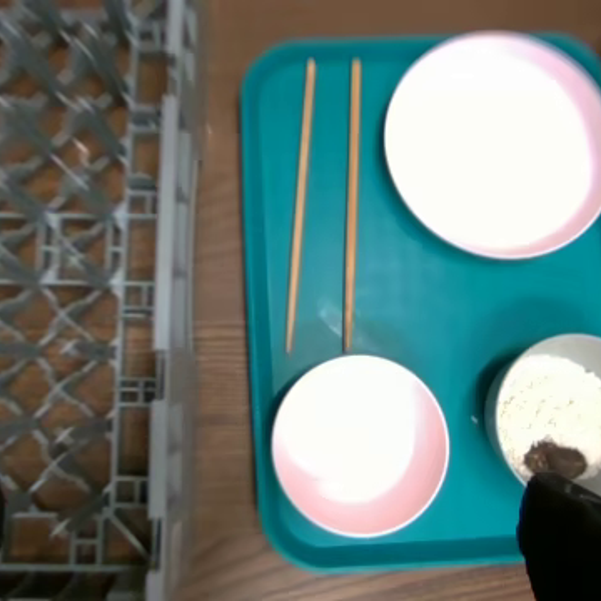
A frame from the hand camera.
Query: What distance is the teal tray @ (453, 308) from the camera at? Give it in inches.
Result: Roughly 16.7 inches.
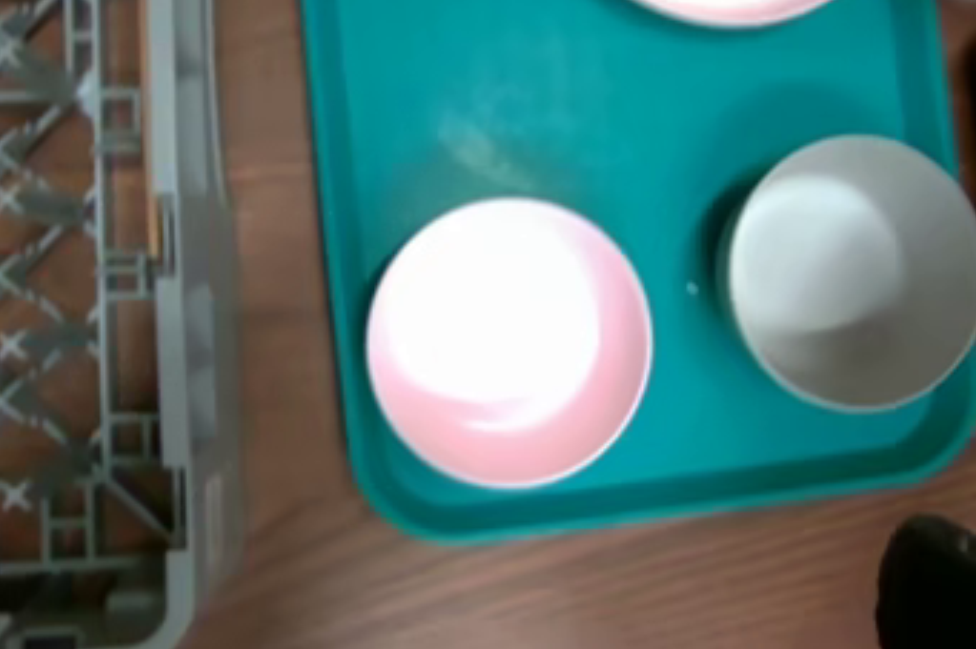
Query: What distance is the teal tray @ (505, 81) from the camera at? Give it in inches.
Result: Roughly 17.4 inches.
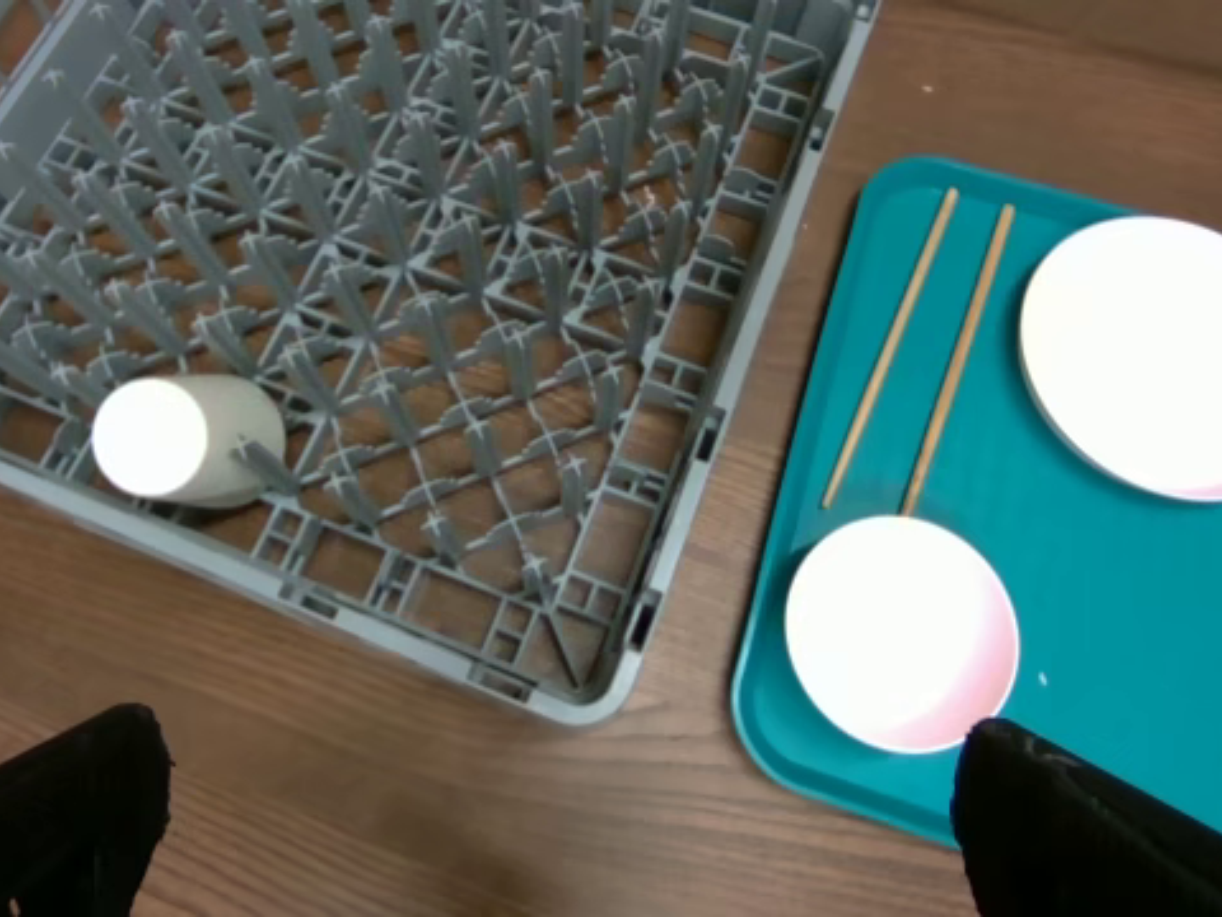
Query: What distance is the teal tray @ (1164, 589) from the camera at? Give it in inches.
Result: Roughly 18.8 inches.
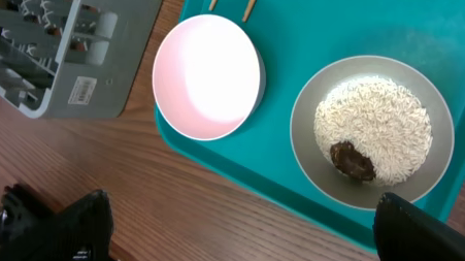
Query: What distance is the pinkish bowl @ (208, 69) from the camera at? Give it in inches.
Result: Roughly 14.1 inches.
